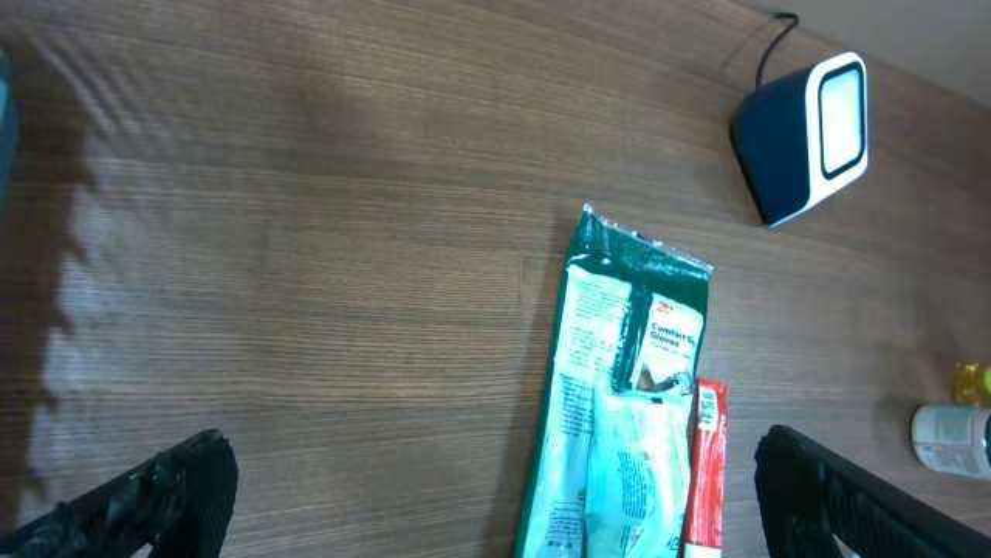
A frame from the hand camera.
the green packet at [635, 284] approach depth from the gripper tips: 0.26 m
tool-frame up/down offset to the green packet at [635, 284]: 0.09 m down
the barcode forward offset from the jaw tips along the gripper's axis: 0.24 m
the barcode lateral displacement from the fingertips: 0.16 m to the right
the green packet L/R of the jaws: Right
